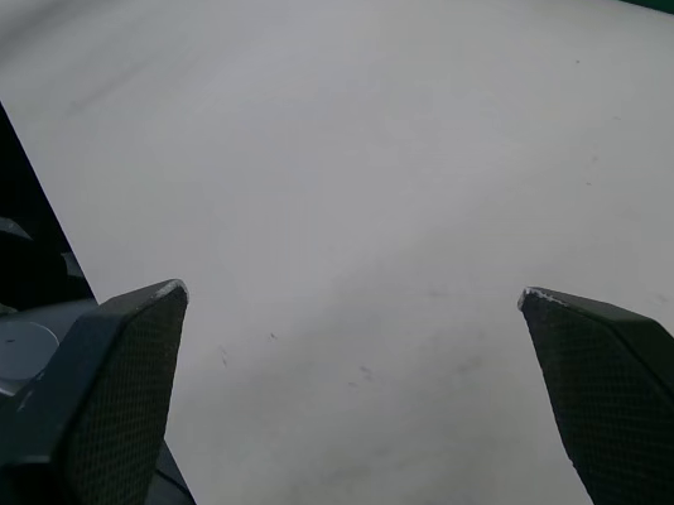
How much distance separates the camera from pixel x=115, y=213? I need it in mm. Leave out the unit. 224
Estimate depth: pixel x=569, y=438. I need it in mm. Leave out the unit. 86
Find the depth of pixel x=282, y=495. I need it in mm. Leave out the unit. 149
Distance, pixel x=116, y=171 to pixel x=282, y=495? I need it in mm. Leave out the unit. 171
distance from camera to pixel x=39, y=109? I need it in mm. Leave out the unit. 276
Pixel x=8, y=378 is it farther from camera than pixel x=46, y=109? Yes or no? yes
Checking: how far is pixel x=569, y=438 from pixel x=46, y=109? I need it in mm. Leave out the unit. 303
